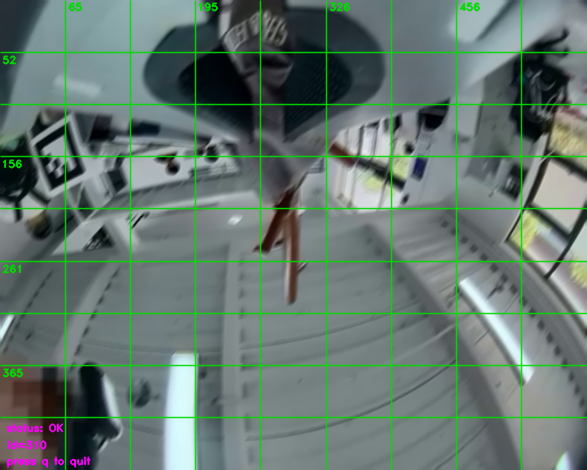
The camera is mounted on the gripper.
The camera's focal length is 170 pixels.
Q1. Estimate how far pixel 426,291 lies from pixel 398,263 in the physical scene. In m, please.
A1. My estimate is 0.48 m.

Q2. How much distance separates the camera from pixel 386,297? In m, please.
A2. I'd estimate 1.77 m.

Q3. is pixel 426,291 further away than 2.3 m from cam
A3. No.

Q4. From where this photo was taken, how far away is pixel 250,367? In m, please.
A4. Around 1.22 m.

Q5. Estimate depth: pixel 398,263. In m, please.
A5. That's 1.99 m.

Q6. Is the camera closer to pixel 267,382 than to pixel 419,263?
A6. Yes.

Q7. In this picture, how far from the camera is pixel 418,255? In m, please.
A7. 2.28 m or so.

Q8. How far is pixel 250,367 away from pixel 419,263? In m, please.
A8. Around 2.34 m.

